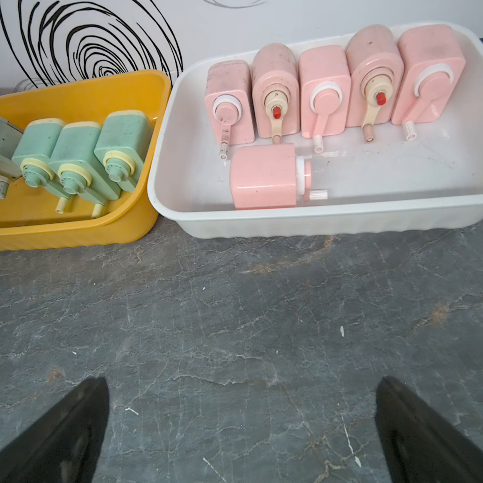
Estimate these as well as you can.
what's the forward distance to the pink sharpener at pixel 430,49 from the fingertips along the tool axis
A. 27.9 cm
B. 57.5 cm
C. 118.7 cm
=> A
The mint green sharpener at pixel 125,136: how far in front of the fingers, along the direction the hand points?
A. 27.2 cm
B. 49.7 cm
=> A
In its own camera frame, must the tool tip rise or drop to point straight at the mint green sharpener at pixel 125,136?
A. up
B. down
=> A
The distance from the gripper fingertips to the white storage box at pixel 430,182 is what?
A. 31.4 cm
B. 64.1 cm
C. 15.4 cm
=> A
To get the pink sharpener at pixel 430,49 straight ahead of the gripper, up or down in its camera view?
A. down
B. up
=> B
